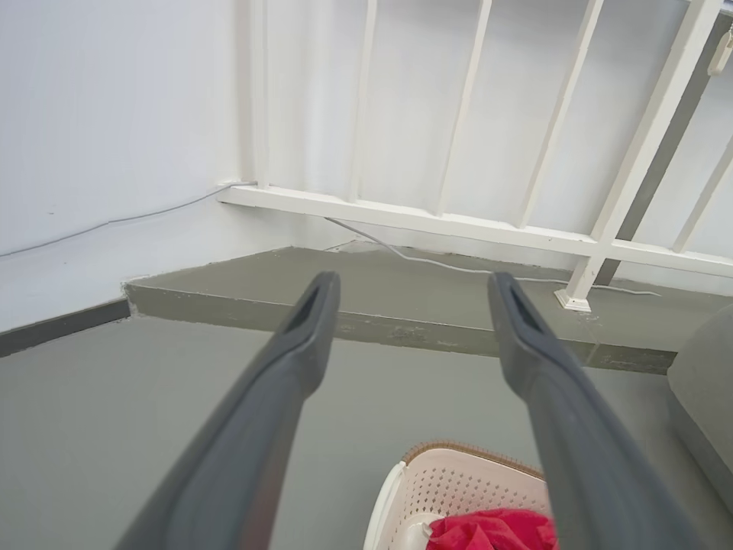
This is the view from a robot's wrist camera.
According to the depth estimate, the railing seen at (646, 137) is 27 in from the camera.
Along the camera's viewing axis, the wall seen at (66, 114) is 23 in out.
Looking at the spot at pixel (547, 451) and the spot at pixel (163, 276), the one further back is the spot at pixel (163, 276).
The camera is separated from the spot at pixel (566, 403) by 3 in.
